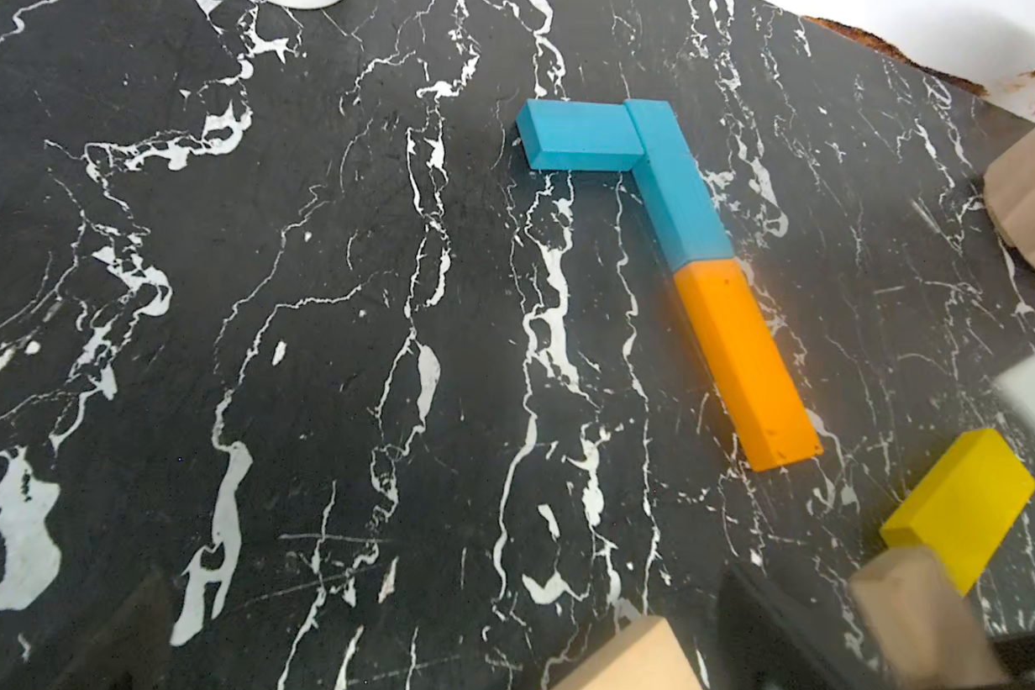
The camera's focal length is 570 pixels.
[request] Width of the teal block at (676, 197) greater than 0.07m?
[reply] No
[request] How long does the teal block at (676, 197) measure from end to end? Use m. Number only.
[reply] 0.086
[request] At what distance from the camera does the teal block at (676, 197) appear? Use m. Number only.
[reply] 0.272
